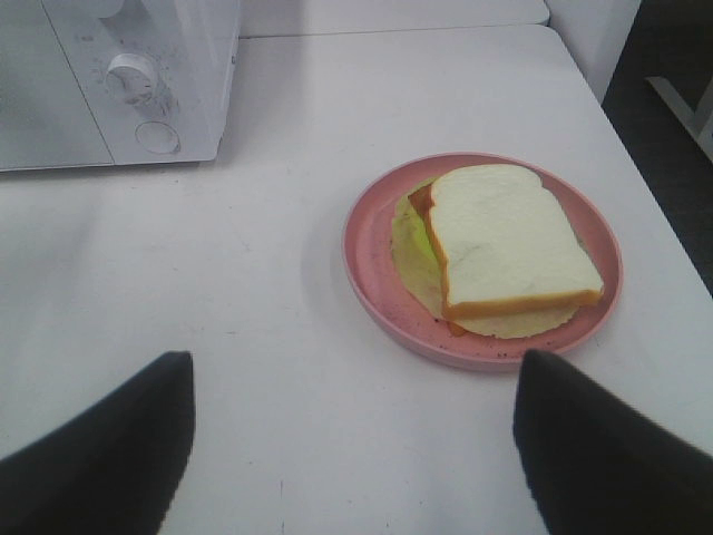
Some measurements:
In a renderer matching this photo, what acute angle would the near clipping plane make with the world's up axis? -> Approx. 52 deg
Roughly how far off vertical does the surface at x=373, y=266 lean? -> Approx. 89 deg
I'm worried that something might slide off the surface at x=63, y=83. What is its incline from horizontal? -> Approx. 89 deg
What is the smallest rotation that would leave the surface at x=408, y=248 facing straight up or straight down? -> Approx. 35 deg
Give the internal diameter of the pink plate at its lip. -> Approx. 7.8 inches
